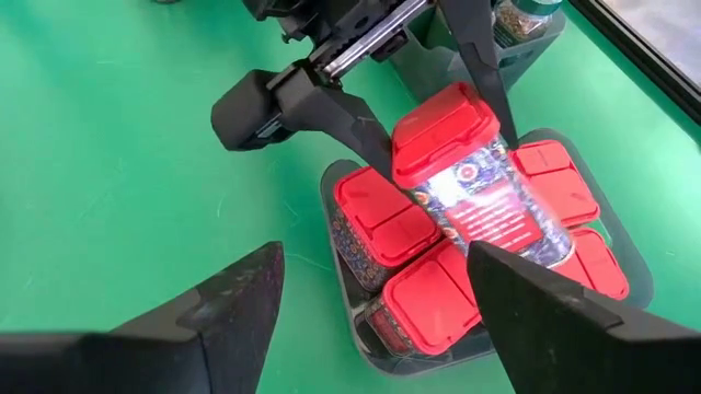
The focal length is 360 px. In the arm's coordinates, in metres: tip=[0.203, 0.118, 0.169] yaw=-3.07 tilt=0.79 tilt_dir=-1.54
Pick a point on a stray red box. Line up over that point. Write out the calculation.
Stray red box: at (386, 230)
Spot straight below the gripper: (359, 313)
Error right in the picture ≈ 0.014 m
Error up in the picture ≈ 0.044 m
Picture right, in the arm's axes = (cos(yaw), sin(yaw)) = (cos(-3.07), sin(-3.07)) = (-0.997, -0.072)
Picture up, in the arm's axes = (-sin(yaw), cos(yaw)) = (0.072, -0.997)
Move = error right * picture right + error up * picture up = 0.014 * (-0.997, -0.072) + 0.044 * (0.072, -0.997) = (-0.011, -0.045) m
Target = tip + move = (0.203, 0.118) + (-0.011, -0.045) = (0.192, 0.073) m
Length of the move = sqrt((-0.011)^2 + (-0.045)^2) = 0.046 m
Lined up before moving (within 0.02 m)? 0.046 >= 0.02, so no
